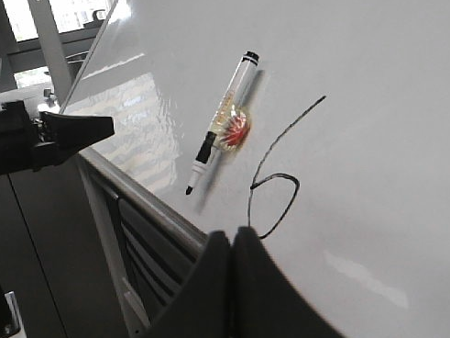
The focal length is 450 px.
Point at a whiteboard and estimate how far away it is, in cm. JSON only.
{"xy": [396, 24], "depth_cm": 30.9}
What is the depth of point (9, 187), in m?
0.976
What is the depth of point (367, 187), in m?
0.275
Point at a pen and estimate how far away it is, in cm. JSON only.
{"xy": [229, 118], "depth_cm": 39.2}
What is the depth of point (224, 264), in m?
0.092
